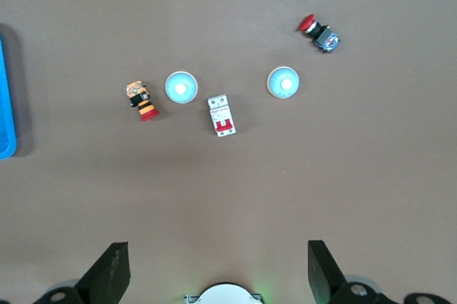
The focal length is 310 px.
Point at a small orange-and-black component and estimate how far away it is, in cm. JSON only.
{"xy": [137, 93], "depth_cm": 58.9}
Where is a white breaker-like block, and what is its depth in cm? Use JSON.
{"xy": [223, 122], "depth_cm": 57.5}
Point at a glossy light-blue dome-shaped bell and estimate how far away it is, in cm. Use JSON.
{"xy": [181, 85], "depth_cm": 57.9}
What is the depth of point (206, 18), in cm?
58.8
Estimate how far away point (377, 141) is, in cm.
67.0
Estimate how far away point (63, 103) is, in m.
0.615
